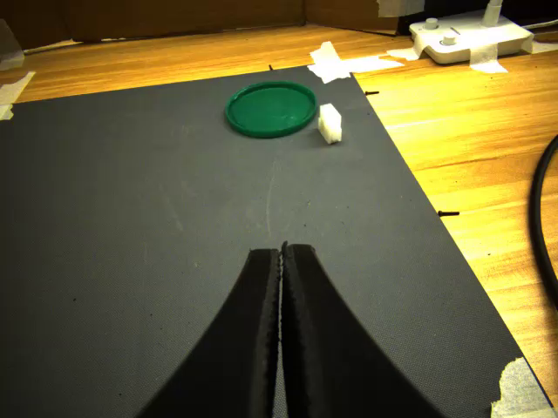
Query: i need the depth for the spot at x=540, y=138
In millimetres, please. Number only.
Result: 385
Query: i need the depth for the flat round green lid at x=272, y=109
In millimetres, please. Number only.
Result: 428
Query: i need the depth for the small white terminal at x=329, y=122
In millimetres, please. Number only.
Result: 380
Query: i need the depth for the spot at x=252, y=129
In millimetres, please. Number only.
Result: 399
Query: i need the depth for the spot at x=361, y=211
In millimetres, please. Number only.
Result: 337
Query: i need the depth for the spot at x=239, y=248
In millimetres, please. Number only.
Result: 321
